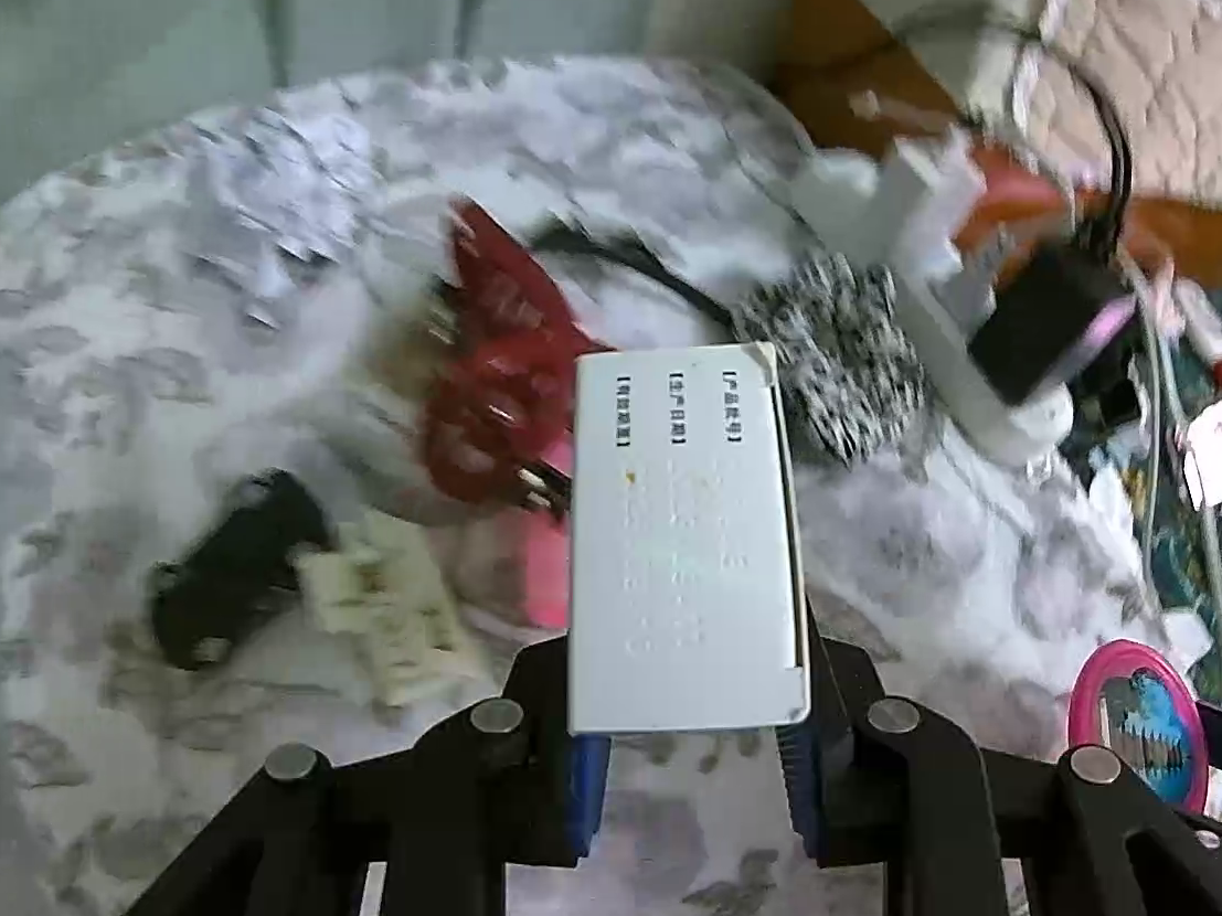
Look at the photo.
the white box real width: 0.025 m
